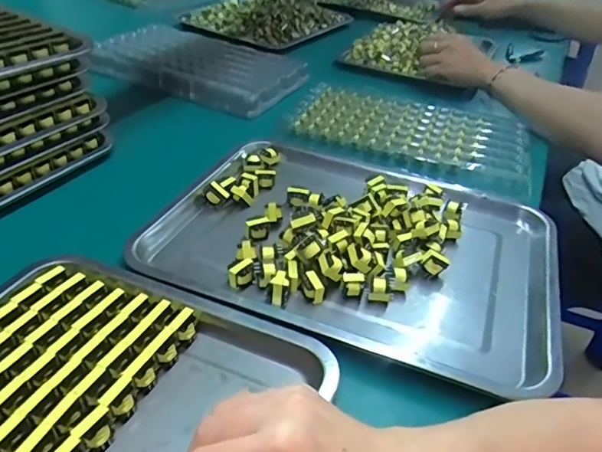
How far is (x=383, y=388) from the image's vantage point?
386mm

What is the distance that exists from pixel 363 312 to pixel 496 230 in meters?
0.21

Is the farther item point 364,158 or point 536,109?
point 536,109

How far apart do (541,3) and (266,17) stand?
60.2cm

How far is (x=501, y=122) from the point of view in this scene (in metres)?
0.77

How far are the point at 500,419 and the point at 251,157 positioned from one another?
0.42m

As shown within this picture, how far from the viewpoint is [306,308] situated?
1.448ft

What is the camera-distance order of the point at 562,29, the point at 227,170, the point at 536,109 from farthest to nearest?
the point at 562,29, the point at 536,109, the point at 227,170

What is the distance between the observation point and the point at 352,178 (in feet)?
2.00

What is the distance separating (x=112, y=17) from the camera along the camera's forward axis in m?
1.23

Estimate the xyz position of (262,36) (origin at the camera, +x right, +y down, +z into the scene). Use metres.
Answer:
(-0.080, -0.393, 1.020)

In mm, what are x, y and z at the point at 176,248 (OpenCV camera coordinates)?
(-125, 23, 494)

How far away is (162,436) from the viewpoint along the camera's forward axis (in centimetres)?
33.7

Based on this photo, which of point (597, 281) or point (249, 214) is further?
point (597, 281)

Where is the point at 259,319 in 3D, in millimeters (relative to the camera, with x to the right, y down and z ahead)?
(-34, 76, 403)

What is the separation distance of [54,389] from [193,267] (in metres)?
0.17

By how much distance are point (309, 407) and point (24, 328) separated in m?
0.26

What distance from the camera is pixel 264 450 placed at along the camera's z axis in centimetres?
20.8

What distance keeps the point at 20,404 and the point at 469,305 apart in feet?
1.22

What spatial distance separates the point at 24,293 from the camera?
0.40 metres

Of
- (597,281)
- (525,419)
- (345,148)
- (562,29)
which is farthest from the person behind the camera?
(562,29)

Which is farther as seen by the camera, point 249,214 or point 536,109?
point 536,109

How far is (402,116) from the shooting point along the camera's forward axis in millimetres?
760
